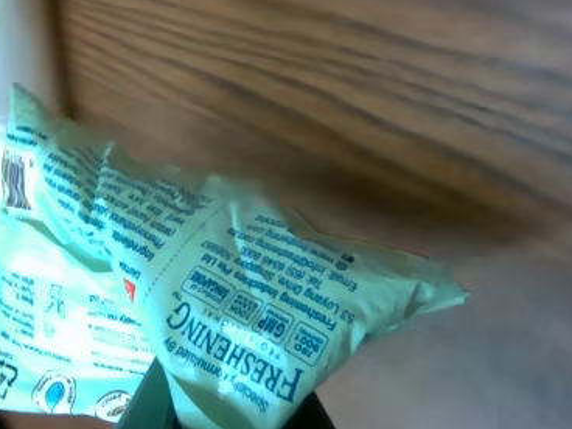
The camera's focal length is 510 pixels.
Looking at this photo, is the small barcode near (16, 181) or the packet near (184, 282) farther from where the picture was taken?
Farther: the small barcode

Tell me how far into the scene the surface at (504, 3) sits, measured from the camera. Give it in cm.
The surface at (504, 3) sits about 11.9 cm away.

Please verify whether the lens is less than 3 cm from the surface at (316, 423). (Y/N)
N

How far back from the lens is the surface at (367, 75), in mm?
About 143 mm.

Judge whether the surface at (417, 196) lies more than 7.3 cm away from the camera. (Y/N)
Y

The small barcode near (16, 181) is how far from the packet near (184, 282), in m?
Around 0.048 m, point to point.

